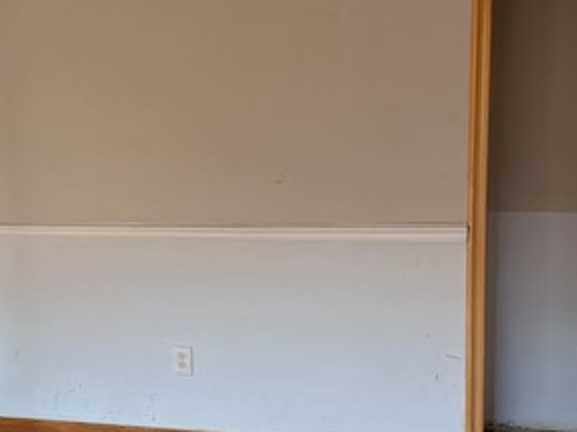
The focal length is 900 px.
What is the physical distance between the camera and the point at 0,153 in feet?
11.3

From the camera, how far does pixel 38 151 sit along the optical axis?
3.42m

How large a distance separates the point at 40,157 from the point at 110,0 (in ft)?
2.16

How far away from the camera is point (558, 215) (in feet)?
11.8

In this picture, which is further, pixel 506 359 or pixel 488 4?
pixel 506 359

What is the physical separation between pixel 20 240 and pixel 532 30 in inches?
82.8

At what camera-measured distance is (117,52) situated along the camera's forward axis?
332 centimetres

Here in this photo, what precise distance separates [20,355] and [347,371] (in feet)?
4.33

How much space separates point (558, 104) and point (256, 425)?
165cm

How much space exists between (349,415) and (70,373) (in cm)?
111

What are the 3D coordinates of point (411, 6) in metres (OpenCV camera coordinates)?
(0.40, -0.70, 3.12)

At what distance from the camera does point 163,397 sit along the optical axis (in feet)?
11.5

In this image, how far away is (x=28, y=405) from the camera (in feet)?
11.8

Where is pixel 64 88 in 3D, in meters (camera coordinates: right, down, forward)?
(-0.85, -0.49, 3.37)

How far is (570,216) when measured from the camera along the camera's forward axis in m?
3.60

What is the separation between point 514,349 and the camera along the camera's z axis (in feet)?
12.2

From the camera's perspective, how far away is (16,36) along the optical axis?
336 cm

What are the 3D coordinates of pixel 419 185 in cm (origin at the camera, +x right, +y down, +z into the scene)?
(44, -10, 321)

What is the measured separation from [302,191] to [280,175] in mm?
97
